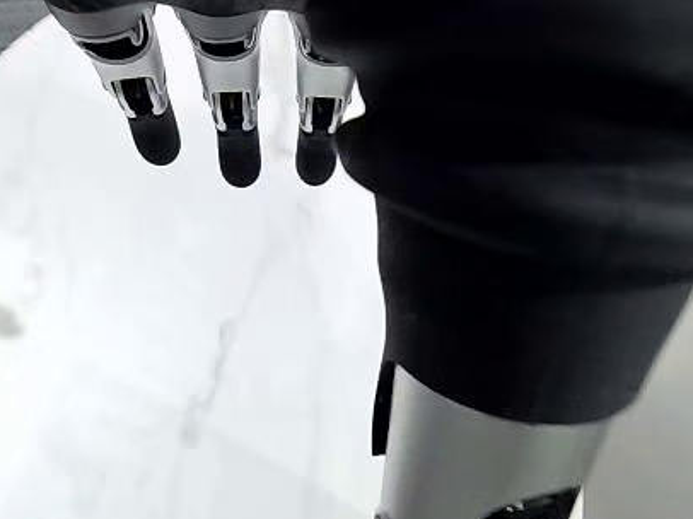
What is the distance between the camera and pixel <106, 60>?
A: 5.7 centimetres B: 2.6 centimetres C: 12.4 centimetres
C

Pixel <683, 23> is how far from the camera?
A: 4.9 centimetres B: 2.8 centimetres
A

Quick one: pixel <603, 379> nearer the lens than pixel <268, 420>?
A: Yes B: No
A

Checking: how far is pixel <603, 379> from pixel <106, 60>?
A: 7.0 centimetres B: 12.6 centimetres
B

